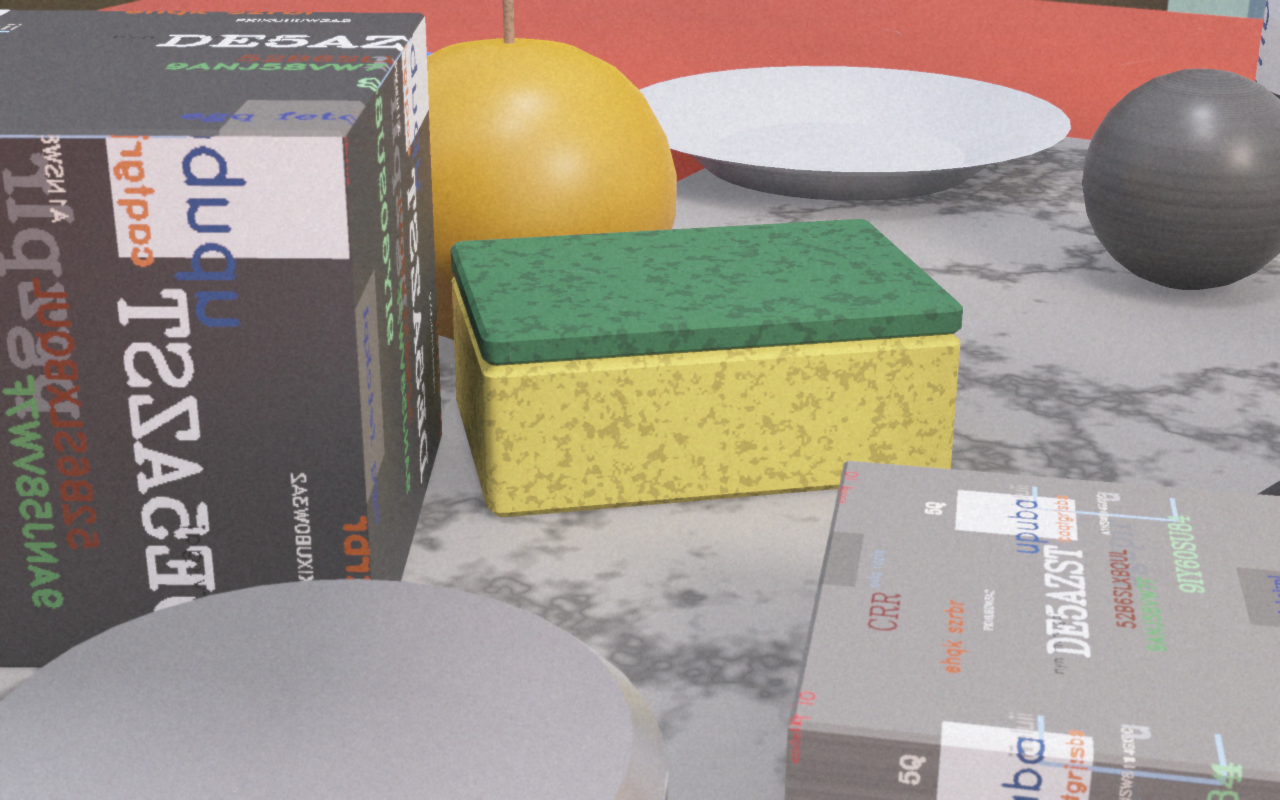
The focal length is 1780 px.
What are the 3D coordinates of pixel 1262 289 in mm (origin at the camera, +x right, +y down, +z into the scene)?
(164, -29, 468)

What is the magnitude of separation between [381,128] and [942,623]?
0.12 m

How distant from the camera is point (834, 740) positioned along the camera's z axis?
22.1 cm

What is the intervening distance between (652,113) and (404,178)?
0.11 metres

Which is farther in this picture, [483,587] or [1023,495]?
[483,587]

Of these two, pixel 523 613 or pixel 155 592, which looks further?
pixel 155 592

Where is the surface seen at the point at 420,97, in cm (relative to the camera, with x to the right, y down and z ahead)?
(-4.2, -5.7, 33.6)

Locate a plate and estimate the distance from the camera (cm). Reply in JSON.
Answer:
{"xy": [849, 129], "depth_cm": 61.1}

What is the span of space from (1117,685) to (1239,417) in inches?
6.92

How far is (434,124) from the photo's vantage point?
0.39 meters

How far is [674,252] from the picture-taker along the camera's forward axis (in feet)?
1.22

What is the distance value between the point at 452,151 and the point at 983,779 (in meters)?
0.21

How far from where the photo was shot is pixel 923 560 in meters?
0.26

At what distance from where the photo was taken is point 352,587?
0.24 metres

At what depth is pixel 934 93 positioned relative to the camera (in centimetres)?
62.2

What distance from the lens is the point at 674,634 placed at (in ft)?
0.98

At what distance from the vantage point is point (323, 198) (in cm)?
25.8
